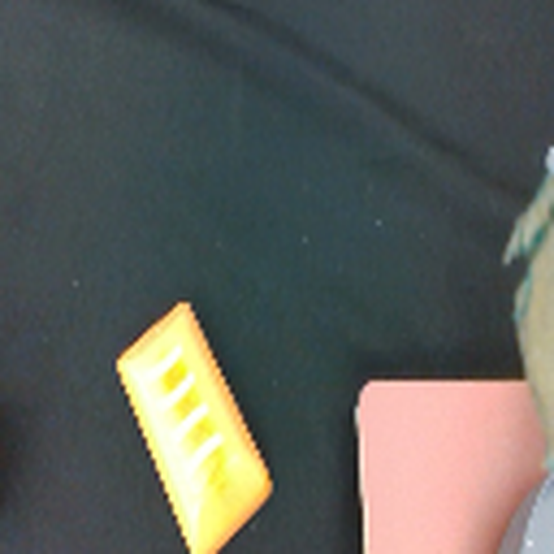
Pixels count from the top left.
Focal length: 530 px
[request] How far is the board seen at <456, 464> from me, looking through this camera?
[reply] Approx. 27 cm.
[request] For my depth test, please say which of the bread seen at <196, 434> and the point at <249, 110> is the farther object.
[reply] The point at <249, 110>.
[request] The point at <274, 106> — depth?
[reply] Approx. 36 cm.
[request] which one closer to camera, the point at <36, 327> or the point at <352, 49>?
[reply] The point at <36, 327>.
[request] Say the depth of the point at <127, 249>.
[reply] Approx. 33 cm.
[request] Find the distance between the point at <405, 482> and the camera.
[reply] Approx. 26 cm.
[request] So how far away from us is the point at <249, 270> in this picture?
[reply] Approx. 33 cm.
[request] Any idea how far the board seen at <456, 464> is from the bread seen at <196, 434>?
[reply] Approx. 13 cm.
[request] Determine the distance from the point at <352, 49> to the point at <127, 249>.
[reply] Approx. 19 cm.
